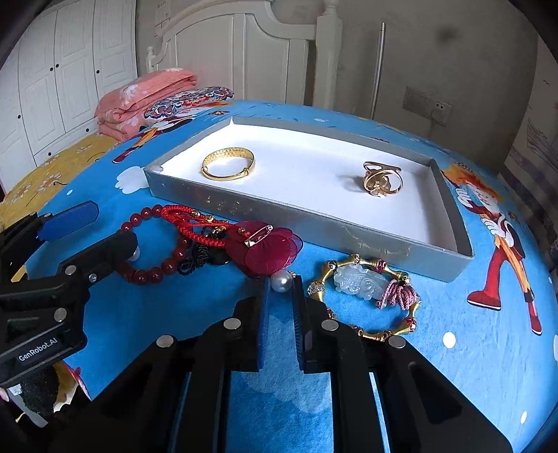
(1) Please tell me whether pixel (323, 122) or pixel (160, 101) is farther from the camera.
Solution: Pixel (160, 101).
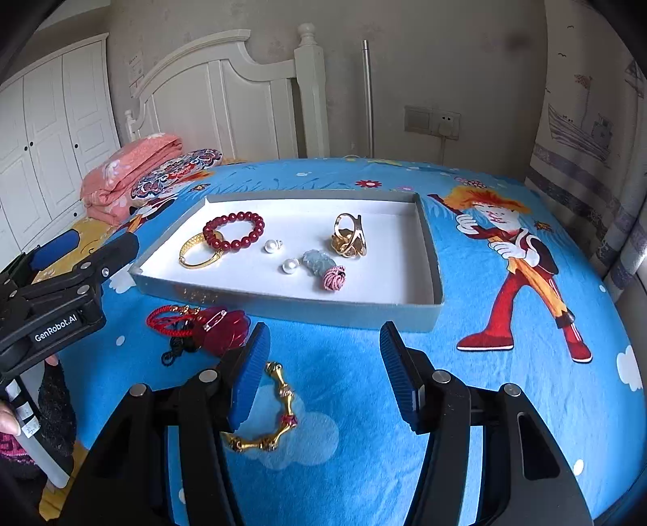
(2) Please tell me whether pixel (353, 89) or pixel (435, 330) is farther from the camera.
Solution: Pixel (353, 89).
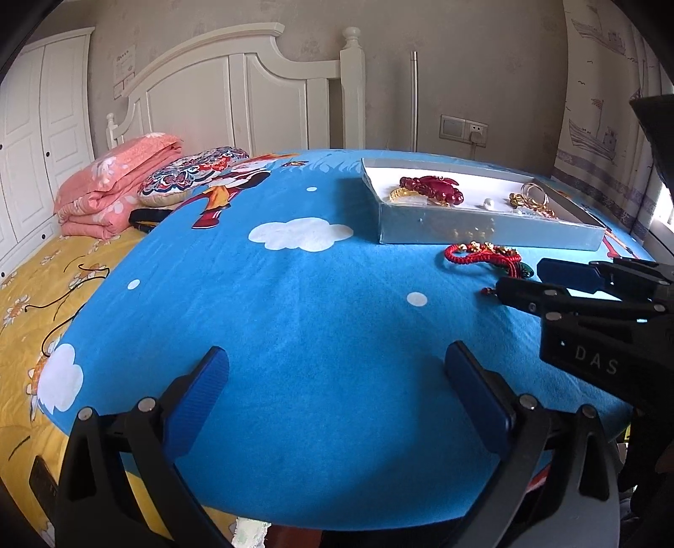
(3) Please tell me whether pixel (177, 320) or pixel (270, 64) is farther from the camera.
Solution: Pixel (270, 64).
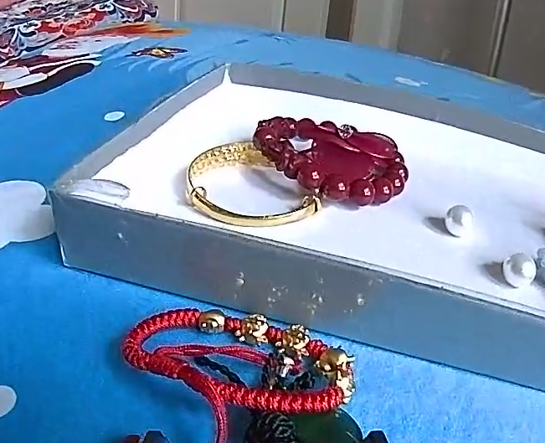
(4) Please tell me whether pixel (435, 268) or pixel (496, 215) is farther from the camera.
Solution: Pixel (496, 215).
